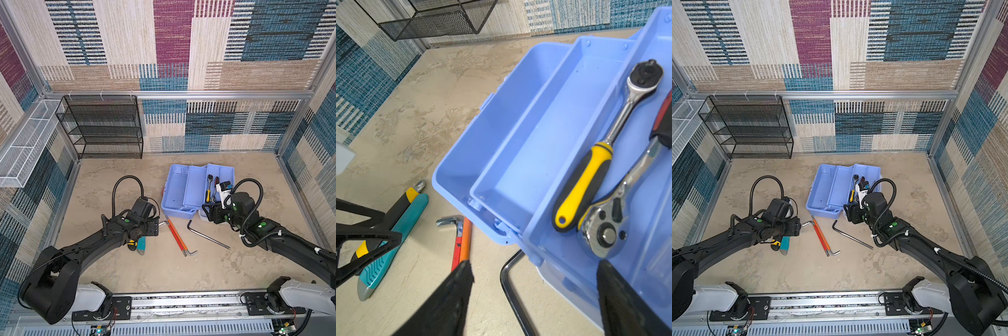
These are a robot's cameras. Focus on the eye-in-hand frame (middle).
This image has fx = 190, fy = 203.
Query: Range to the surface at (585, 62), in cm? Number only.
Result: 23.5
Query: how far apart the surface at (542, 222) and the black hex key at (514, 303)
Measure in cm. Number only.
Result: 14.6
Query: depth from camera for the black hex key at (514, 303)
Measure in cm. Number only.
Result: 21.7
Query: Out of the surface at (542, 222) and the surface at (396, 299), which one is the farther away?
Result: surface at (396, 299)
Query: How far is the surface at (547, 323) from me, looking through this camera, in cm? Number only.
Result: 19.8
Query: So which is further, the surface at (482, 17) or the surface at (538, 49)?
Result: surface at (482, 17)
